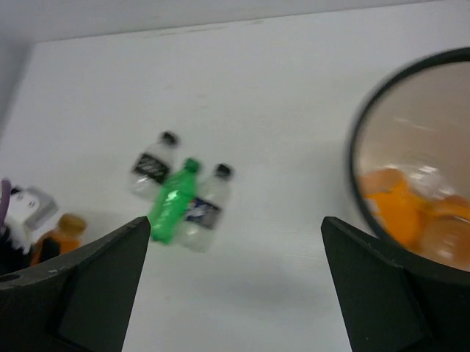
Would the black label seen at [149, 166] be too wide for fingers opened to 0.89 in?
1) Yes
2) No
1) Yes
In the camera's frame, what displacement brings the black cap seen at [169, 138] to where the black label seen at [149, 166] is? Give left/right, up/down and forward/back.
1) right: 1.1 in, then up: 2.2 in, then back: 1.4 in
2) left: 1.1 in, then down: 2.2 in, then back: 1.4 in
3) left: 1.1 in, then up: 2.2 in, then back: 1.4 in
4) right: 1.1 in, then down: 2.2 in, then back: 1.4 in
2) left: 1.1 in, then down: 2.2 in, then back: 1.4 in
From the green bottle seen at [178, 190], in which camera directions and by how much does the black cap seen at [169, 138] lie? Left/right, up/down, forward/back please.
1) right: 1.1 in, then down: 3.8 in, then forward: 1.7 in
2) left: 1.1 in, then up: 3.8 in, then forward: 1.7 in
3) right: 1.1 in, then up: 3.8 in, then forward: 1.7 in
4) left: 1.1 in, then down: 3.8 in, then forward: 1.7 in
2) left: 1.1 in, then up: 3.8 in, then forward: 1.7 in
